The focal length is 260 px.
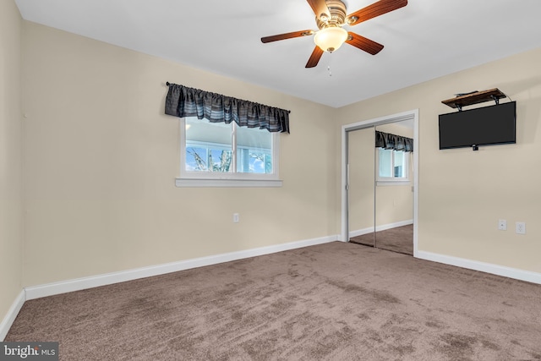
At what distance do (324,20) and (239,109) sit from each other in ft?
5.73

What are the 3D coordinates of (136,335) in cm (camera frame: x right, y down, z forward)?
(-88, 102, 173)

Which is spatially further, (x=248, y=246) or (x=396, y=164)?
(x=396, y=164)

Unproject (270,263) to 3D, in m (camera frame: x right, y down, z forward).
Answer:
(0.01, 1.05, 3.35)

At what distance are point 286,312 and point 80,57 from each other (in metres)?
2.96

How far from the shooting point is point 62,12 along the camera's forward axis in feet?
7.17

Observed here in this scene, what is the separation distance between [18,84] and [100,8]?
2.97 ft

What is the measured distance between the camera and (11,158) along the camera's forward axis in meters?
1.93

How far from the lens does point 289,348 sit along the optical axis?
159 centimetres

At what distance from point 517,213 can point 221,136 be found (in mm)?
3471

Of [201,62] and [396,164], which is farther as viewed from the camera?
[396,164]

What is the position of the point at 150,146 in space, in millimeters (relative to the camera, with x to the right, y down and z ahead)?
(-1314, -369, 2879)

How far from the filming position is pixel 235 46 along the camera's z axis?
8.87 ft

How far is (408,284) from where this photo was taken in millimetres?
2627

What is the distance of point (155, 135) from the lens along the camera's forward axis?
9.56 ft

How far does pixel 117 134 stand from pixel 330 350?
8.75 ft

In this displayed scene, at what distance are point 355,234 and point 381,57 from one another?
2.95 m

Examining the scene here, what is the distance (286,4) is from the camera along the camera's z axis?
2.06m

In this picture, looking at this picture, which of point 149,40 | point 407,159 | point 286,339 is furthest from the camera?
point 407,159

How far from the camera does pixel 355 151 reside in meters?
4.62

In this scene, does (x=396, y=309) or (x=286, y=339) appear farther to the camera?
(x=396, y=309)

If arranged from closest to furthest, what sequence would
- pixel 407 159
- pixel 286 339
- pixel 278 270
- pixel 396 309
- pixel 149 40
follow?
pixel 286 339, pixel 396 309, pixel 149 40, pixel 278 270, pixel 407 159

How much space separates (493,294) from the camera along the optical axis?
238 centimetres
